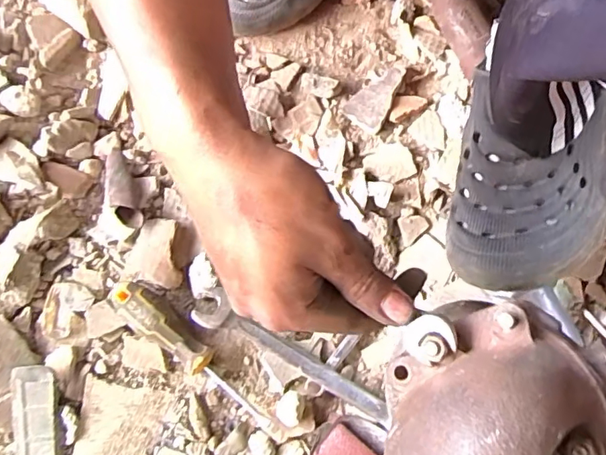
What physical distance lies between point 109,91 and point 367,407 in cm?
38.3

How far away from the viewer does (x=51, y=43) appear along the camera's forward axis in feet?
1.753

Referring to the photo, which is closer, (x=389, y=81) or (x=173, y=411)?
(x=173, y=411)

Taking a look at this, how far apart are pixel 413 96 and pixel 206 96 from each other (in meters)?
0.321

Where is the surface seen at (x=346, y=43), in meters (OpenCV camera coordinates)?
(0.046, -0.189, 0.532)

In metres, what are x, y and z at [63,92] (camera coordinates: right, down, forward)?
(-0.237, -0.136, 0.543)

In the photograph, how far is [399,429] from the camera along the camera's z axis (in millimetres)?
238

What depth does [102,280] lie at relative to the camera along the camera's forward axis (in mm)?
476

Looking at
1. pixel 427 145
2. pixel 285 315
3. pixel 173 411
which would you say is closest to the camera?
pixel 285 315

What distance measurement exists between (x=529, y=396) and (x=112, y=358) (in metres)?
0.351

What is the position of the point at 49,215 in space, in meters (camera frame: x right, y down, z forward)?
(-0.218, -0.011, 0.477)

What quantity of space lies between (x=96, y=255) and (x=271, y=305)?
11.21 inches

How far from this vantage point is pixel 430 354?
26.4 cm

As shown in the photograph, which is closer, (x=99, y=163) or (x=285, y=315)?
(x=285, y=315)

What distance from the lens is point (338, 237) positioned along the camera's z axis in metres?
0.243

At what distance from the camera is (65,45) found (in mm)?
543

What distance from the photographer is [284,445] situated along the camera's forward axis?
17.01 inches

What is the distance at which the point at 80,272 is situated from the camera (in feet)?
1.562

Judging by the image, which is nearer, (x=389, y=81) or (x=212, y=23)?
(x=212, y=23)

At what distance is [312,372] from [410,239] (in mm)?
145

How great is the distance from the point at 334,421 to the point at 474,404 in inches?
9.16

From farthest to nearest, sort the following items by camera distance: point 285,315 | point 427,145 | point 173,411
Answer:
point 427,145 → point 173,411 → point 285,315

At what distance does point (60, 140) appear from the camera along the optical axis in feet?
1.656
